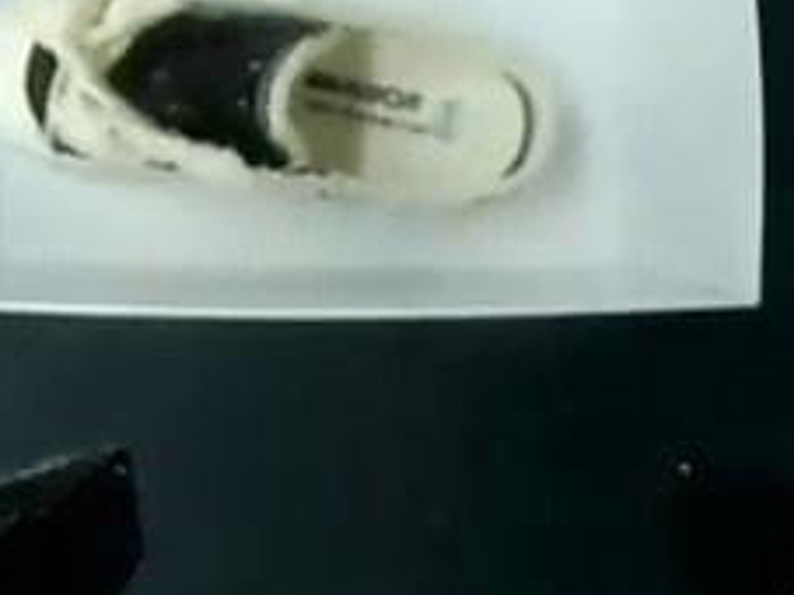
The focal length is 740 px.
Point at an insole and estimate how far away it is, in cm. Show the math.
Pixel: (397, 110)
Edge pixels: (394, 186), (432, 44)
Span in pixels = √((432 − 394)² + (186 − 44)²) = 147 px
Physical span ≈ 6.3 cm
Distance from the camera = focal length × physical span / span in pixels = 740 × 6.3 / 147 = 31.7 cm
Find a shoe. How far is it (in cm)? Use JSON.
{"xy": [117, 68], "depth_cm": 27.7}
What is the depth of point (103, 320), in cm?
34.2
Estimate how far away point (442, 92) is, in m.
0.311
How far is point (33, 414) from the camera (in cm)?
34.0
